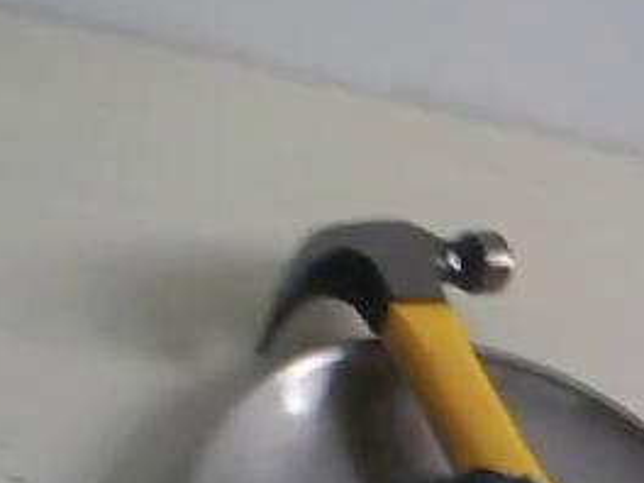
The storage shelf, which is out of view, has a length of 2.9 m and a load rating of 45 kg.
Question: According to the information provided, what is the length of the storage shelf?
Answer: 2.9 m

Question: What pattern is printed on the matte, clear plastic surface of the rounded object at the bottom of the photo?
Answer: The rounded object is not matte, clear plastic with a printed pattern; its surface is shiny, silver-coloured and plain.

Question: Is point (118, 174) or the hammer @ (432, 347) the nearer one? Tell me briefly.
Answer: From the camera's viewpoint, the closer of point (118, 174) and the hammer @ (432, 347) is the hammer @ (432, 347).

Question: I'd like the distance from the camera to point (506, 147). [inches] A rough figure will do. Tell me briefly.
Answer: Point (506, 147) lies at roughly 22in from the camera.

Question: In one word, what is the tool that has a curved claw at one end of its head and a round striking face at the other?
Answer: Hammer

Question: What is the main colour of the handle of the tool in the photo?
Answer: Yellow

